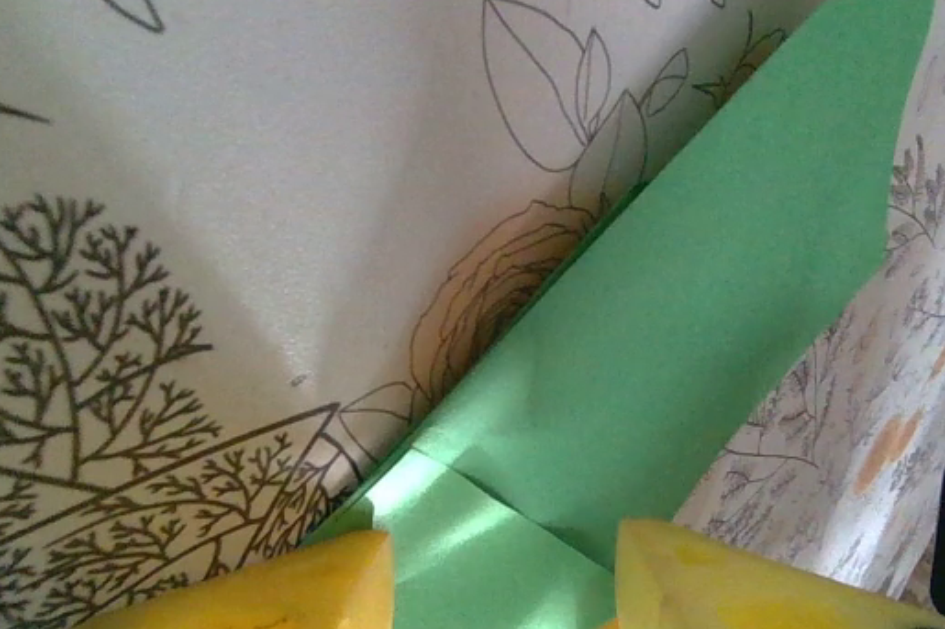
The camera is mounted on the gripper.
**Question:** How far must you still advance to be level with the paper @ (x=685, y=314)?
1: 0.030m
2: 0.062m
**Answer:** 1

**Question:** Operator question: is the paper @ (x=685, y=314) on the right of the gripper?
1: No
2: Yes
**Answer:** 2

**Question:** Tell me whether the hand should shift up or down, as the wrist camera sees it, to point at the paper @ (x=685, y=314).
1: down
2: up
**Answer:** 2

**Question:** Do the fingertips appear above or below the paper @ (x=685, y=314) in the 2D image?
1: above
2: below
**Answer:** 2

